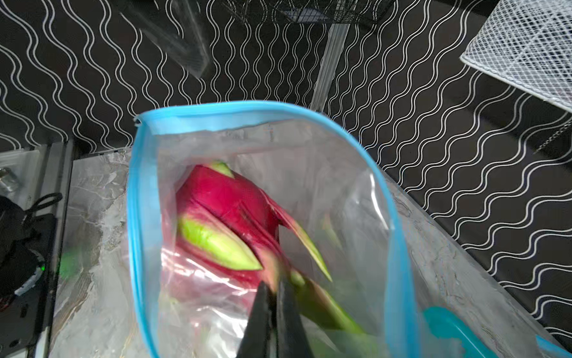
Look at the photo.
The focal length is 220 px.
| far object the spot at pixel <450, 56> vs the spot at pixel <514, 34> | spot at pixel <450, 56> |
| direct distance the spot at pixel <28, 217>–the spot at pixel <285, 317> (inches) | 20.1 |
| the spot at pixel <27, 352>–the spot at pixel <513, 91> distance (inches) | 32.4 |
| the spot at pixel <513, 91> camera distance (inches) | 15.9 |
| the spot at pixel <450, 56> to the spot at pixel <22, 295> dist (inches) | 32.7 |
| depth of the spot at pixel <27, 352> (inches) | 10.4 |
